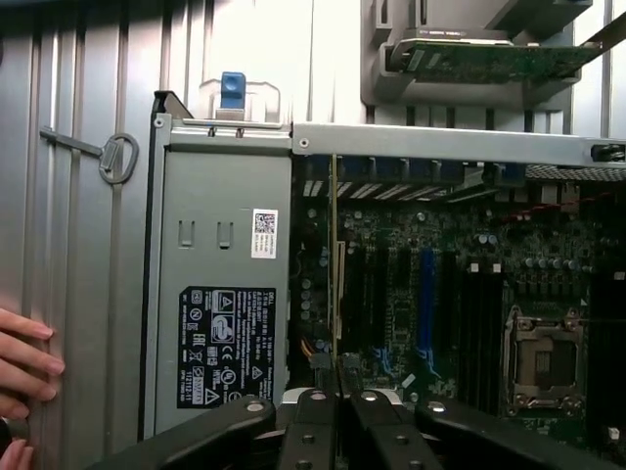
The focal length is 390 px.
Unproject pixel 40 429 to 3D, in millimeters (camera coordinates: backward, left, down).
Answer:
(-355, 253, 177)

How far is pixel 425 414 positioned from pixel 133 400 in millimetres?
345

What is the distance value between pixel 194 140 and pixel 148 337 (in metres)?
0.10

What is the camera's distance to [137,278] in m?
0.36

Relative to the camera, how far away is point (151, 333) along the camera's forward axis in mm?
197

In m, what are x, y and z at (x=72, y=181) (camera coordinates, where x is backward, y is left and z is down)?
(-0.357, 0.223, -0.054)

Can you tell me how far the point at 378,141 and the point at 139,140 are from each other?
10.08 inches

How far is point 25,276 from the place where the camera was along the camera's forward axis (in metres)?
0.36

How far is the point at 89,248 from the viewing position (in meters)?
0.36

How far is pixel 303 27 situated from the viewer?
14.49 inches

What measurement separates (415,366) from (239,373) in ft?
0.68

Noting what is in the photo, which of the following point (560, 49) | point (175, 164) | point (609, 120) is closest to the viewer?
point (175, 164)

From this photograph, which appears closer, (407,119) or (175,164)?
(175,164)

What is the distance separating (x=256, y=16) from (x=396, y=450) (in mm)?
393

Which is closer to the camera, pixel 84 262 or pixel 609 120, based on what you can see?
pixel 84 262

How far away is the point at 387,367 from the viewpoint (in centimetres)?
35.0

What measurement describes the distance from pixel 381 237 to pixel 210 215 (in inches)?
7.54

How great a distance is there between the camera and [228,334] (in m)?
0.20

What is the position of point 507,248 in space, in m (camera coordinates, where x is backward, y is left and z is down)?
(-0.357, -0.182, 0.008)

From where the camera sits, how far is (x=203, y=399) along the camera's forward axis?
200 millimetres

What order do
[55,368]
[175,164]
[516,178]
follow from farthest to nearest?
[55,368]
[516,178]
[175,164]

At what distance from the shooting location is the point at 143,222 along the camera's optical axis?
359 mm
